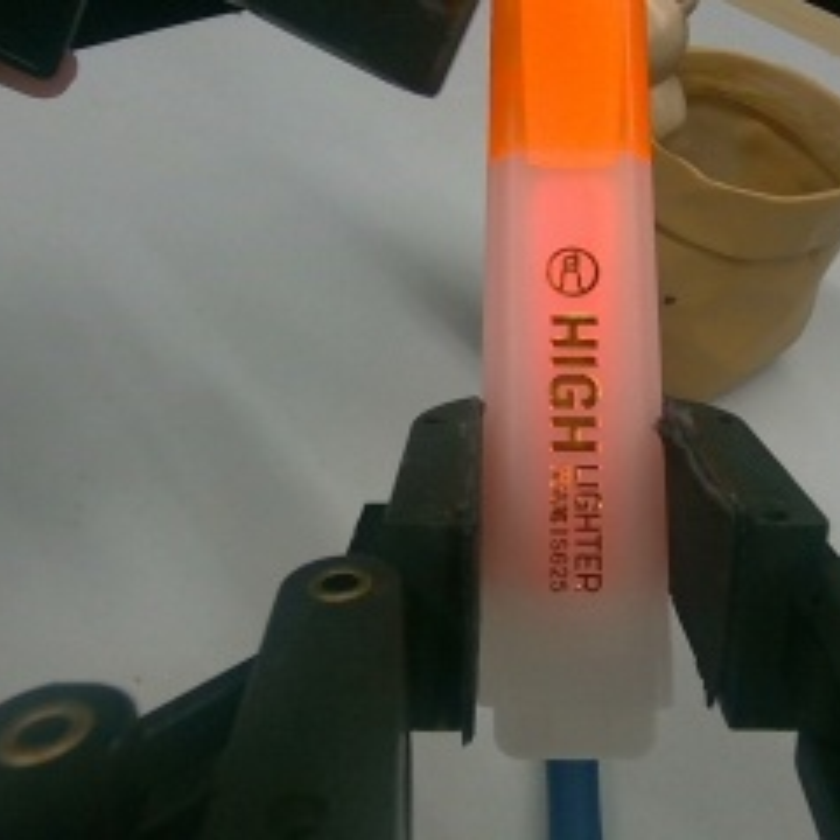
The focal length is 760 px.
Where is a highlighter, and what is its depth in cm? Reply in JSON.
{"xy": [572, 670], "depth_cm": 8.3}
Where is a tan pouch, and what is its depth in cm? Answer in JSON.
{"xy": [768, 166], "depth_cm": 23.3}
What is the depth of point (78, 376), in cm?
22.6
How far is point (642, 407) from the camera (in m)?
0.086
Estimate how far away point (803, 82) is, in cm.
21.5
